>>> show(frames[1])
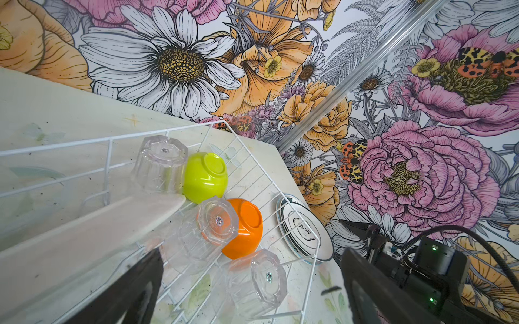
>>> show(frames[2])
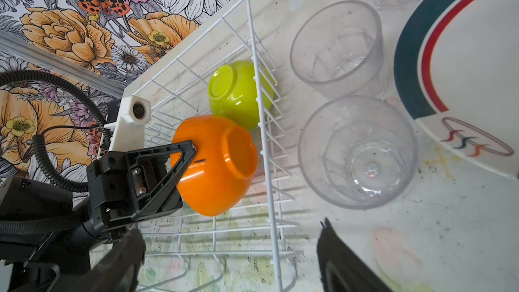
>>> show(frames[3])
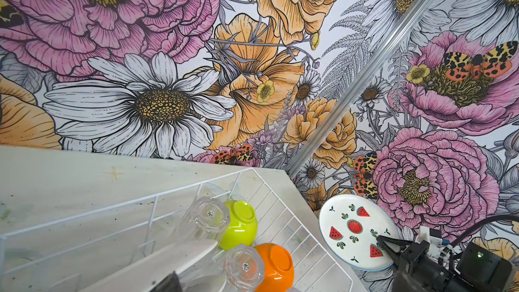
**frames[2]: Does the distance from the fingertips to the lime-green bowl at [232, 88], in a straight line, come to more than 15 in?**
No

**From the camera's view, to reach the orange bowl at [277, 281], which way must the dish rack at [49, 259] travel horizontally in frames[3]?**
right

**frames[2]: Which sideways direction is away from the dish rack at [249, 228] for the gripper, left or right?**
left

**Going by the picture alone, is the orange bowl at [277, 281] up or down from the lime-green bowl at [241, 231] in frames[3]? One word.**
down

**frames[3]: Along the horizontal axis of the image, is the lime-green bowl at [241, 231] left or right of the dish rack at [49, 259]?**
right

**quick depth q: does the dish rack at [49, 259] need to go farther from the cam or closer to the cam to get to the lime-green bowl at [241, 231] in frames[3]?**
farther

